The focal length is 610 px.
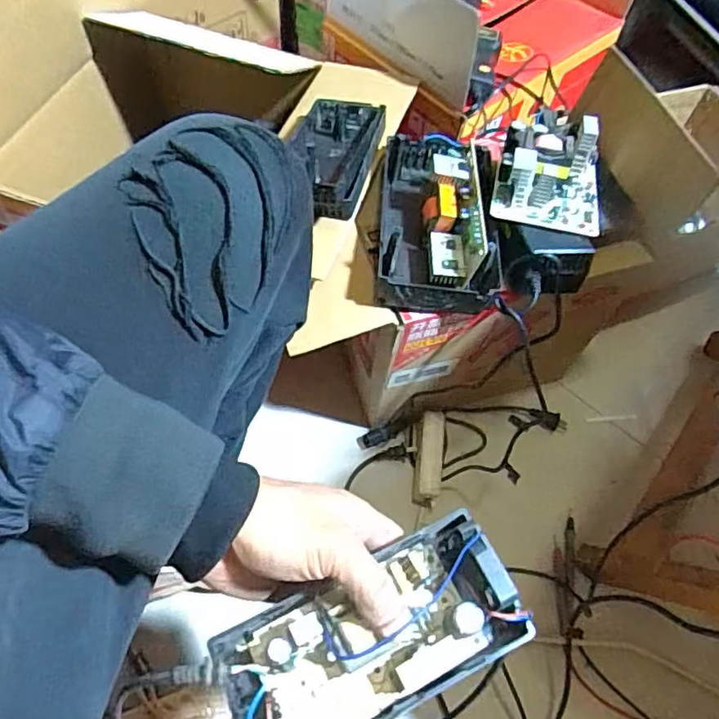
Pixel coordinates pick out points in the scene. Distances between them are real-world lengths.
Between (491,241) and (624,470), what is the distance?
1.470ft

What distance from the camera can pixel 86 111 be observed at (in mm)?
826

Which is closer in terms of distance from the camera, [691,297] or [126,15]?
[126,15]

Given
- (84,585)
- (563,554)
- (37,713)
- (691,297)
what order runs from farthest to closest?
(691,297)
(563,554)
(84,585)
(37,713)

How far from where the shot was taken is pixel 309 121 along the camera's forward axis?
0.706 m

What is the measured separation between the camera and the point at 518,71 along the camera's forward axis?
858 mm

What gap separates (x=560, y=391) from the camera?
911 mm

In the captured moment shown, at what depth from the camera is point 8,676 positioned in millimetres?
304

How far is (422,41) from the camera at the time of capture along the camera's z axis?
2.667 feet

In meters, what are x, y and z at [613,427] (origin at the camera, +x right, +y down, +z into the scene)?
(0.373, 0.100, 0.892)

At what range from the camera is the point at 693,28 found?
1.056 metres

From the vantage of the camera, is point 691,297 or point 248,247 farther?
point 691,297

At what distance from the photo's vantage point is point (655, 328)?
0.976 m

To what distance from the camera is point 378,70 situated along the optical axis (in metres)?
0.839

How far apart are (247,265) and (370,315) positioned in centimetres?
27.2

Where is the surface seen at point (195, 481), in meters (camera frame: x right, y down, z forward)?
(-0.084, 0.063, 0.313)

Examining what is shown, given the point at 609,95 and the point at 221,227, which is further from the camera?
the point at 609,95

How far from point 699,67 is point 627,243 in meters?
0.606

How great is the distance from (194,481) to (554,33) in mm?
898

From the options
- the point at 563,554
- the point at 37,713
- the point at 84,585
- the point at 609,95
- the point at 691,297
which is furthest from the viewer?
the point at 691,297

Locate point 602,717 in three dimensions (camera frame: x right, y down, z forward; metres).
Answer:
(0.278, 0.410, 0.693)

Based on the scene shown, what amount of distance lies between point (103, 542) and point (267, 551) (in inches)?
3.25

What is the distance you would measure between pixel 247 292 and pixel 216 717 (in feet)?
1.486
